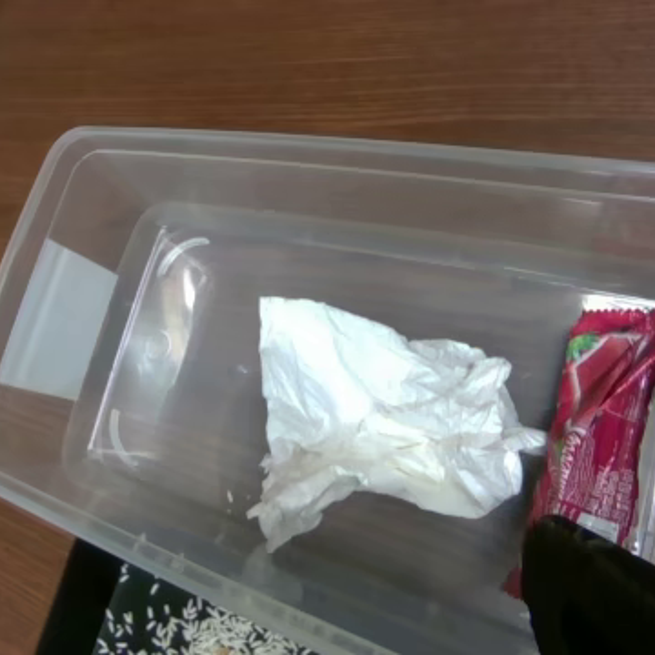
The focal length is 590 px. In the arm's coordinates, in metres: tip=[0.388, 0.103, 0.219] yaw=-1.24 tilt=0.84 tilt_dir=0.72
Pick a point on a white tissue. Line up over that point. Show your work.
White tissue: pixel (393, 424)
Spot straight below the gripper: (416, 522)
Error right in the image ≈ -0.002 m
Error up in the image ≈ 0.043 m
Image right, in the arm's axes = (cos(yaw), sin(yaw)) = (cos(-1.24), sin(-1.24)) = (0.325, -0.946)
Image up, in the arm's axes = (-sin(yaw), cos(yaw)) = (0.946, 0.325)
Move = error right × image right + error up × image up = -0.002 × (0.325, -0.946) + 0.043 × (0.946, 0.325) = (0.040, 0.016) m
Target = tip + move = (0.388, 0.103) + (0.040, 0.016) = (0.428, 0.119) m
Distance to move = √(0.040² + 0.016²) = 0.043 m
Lined up already (within 0.02 m)? 0.043 ≥ 0.02, so no
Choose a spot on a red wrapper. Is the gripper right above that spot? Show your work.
Red wrapper: pixel (619, 339)
Spot straight below the gripper: (416, 522)
Error right in the image ≈ 0.095 m
Error up in the image ≈ 0.077 m
Image right, in the arm's axes = (cos(yaw), sin(yaw)) = (cos(-1.24), sin(-1.24)) = (0.325, -0.946)
Image up, in the arm's axes = (-sin(yaw), cos(yaw)) = (0.946, 0.325)
Move = error right × image right + error up × image up = 0.095 × (0.325, -0.946) + 0.077 × (0.946, 0.325) = (0.104, -0.065) m
Target = tip + move = (0.388, 0.103) + (0.104, -0.065) = (0.492, 0.038) m
Distance to move = √(0.104² + (-0.065)²) = 0.123 m
Lined up (within 0.02 m)? 0.123 ≥ 0.02, so no
